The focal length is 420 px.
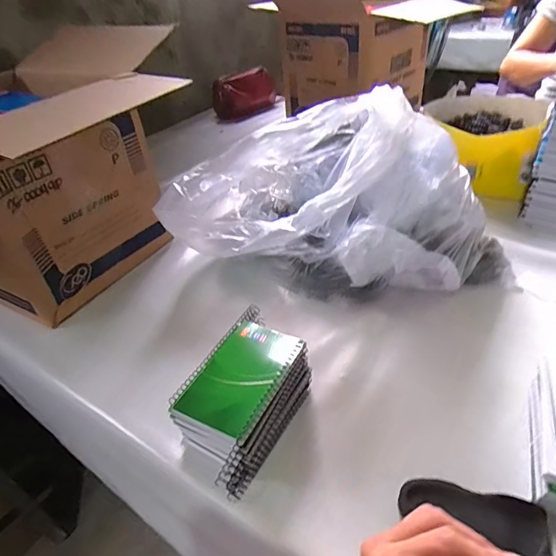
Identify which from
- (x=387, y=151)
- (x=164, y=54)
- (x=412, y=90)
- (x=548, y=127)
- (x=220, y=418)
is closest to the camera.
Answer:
(x=220, y=418)

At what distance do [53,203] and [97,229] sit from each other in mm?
81

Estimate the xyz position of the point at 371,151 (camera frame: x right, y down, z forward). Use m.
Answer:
(0.112, -0.151, 0.502)

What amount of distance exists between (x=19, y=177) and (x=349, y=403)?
0.491 m

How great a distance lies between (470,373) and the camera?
1.627 feet

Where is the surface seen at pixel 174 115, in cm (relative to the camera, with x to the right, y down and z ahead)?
(-33.7, -53.0, 136.3)

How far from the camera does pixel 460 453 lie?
42.3 cm

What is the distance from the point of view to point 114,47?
0.960 m

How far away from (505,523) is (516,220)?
548 millimetres

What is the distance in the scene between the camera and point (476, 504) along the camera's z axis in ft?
1.201

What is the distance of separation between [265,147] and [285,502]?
1.589 ft

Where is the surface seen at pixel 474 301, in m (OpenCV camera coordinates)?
(0.276, 0.033, 0.588)

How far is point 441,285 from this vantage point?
1.974ft

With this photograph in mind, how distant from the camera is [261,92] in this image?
1.315 metres

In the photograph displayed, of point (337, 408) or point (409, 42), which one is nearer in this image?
point (337, 408)

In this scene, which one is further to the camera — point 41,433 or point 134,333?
point 41,433

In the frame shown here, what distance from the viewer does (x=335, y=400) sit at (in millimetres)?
480

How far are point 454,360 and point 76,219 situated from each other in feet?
1.823

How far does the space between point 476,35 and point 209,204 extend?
7.046 ft

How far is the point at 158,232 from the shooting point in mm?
735

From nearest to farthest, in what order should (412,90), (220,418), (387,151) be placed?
1. (220,418)
2. (387,151)
3. (412,90)

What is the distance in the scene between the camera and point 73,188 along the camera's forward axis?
59.8cm

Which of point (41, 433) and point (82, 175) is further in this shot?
point (41, 433)
